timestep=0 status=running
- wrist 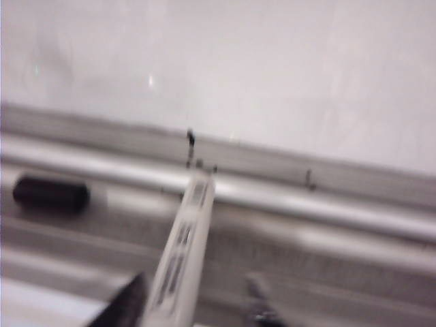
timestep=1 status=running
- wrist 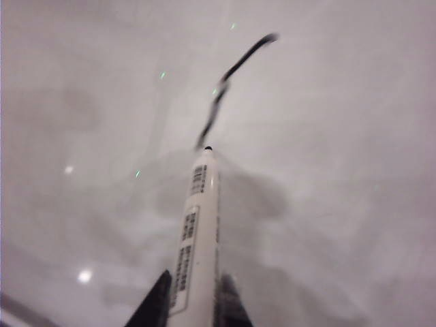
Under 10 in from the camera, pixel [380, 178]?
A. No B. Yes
B
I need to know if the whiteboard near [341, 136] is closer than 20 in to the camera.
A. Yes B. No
A
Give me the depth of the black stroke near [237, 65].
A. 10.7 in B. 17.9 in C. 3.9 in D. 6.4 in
D
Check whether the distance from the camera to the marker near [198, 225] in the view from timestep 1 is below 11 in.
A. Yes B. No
A
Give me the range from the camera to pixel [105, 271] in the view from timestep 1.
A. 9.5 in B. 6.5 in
A
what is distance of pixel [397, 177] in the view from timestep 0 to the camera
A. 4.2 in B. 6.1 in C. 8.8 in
B
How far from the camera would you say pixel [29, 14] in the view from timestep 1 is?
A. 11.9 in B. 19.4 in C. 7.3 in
C
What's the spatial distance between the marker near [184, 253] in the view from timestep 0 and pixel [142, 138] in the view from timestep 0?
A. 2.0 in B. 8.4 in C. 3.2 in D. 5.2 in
C
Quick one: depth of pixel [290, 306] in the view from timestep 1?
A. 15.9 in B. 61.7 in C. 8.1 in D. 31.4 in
C
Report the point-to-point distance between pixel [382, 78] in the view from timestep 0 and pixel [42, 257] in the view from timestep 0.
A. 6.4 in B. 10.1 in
A
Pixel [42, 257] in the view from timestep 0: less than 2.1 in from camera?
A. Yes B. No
B
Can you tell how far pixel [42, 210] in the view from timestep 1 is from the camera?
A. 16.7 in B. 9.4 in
B
